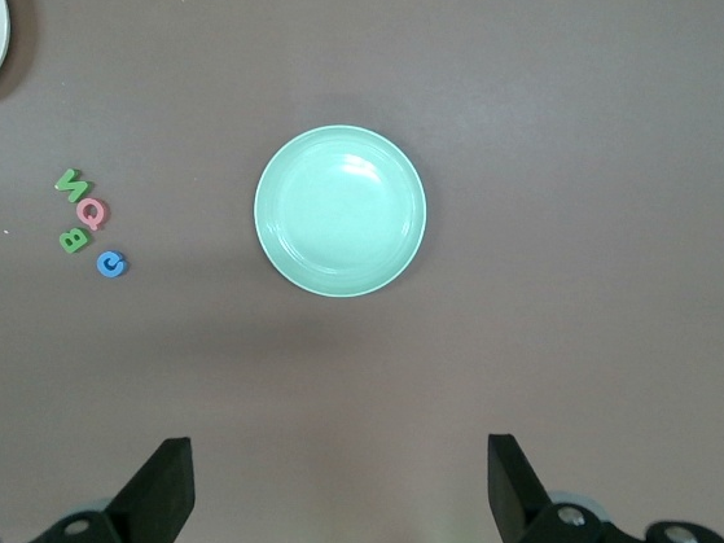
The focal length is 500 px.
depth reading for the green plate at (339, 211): 0.599m
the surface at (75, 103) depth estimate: 0.588m
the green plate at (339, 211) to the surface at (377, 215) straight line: 0.045m
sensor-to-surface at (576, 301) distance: 0.614m
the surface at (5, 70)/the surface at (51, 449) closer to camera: the surface at (5, 70)
